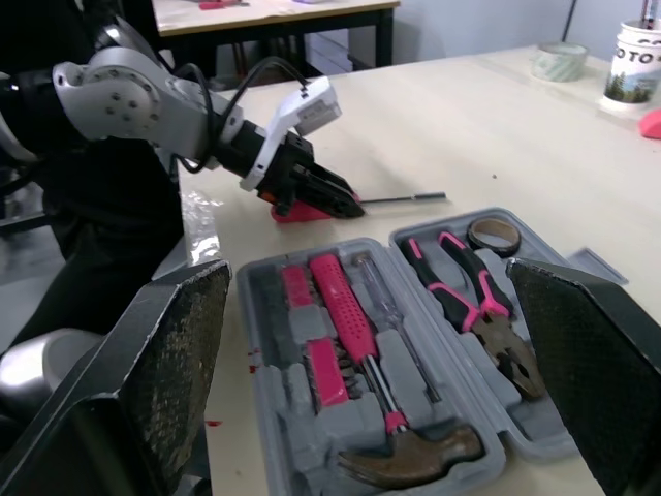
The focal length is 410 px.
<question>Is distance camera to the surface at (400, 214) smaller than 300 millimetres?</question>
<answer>nope</answer>
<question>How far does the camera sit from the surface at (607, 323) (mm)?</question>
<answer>about 66 millimetres</answer>
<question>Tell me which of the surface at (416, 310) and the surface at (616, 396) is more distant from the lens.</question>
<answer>the surface at (416, 310)</answer>
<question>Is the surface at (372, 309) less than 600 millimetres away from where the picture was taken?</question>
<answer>yep</answer>
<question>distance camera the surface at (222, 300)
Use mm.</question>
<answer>about 96 millimetres</answer>
